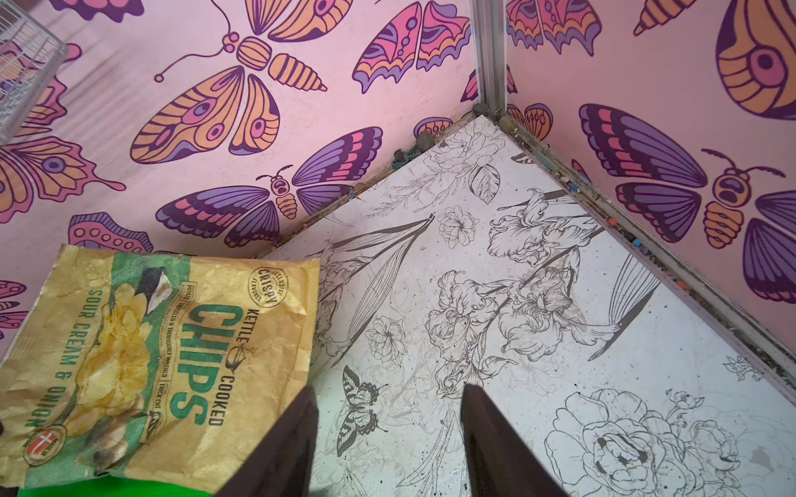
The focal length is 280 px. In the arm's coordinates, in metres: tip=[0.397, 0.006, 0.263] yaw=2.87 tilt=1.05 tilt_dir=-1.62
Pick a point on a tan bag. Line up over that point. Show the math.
Tan bag: pixel (156, 366)
Spot straight below the gripper: (478, 420)
Gap right in the picture ≈ -0.274 m
Gap up in the picture ≈ 0.037 m
Picture right, in the arm's axes = (cos(yaw), sin(yaw)) = (cos(2.87), sin(2.87)) = (-0.963, 0.268)
Picture up, in the arm's axes = (-sin(yaw), cos(yaw)) = (-0.268, -0.963)
Move = gap right × picture right + gap up × picture up = -0.274 × (-0.963, 0.268) + 0.037 × (-0.268, -0.963) = (0.254, -0.109) m
Goal = tip + move = (0.397, 0.006) + (0.254, -0.109) = (0.651, -0.103) m
Distance to move = √(0.254² + (-0.109)²) = 0.276 m
Already lined up (within 0.02 m)? 0.276 ≥ 0.02, so no
